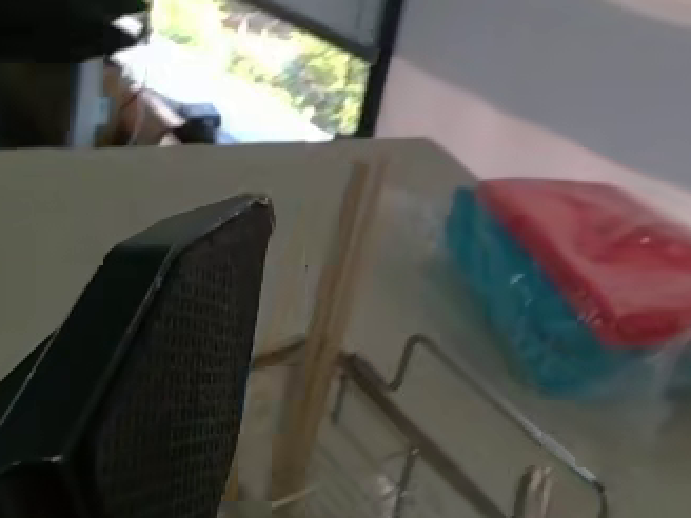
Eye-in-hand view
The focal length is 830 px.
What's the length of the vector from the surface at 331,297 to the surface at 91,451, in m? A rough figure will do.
0.30 metres
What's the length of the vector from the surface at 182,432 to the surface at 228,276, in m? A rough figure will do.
0.02 metres
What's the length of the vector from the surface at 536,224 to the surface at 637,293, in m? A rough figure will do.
0.10 metres
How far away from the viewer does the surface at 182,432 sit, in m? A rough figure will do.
0.08 metres
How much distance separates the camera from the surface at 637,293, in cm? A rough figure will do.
58 centimetres
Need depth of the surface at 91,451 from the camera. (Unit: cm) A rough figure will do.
6 centimetres
